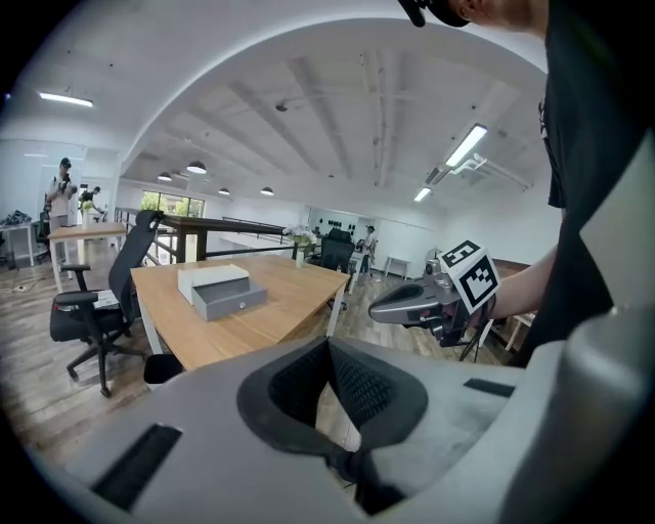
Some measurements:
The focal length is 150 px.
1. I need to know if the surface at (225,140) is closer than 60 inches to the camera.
no
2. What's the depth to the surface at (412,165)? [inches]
141 inches
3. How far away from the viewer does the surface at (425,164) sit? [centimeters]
332 centimeters
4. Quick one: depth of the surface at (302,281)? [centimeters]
90 centimeters
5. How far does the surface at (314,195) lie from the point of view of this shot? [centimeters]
591 centimeters
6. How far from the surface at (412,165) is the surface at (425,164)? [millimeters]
356 millimeters
